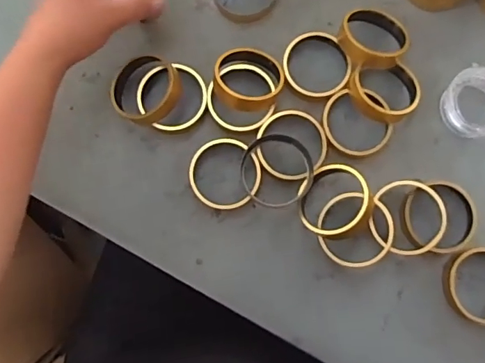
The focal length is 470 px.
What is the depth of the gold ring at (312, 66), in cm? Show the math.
Endpoints: (282, 66), (351, 66)
Actual size ≈ 7.1 cm
Apparent size = 351 − 282 = 69 px
Depth = focal length × actual size ÷ apparent size = 470 × 7.1 ÷ 69 = 48.4 cm
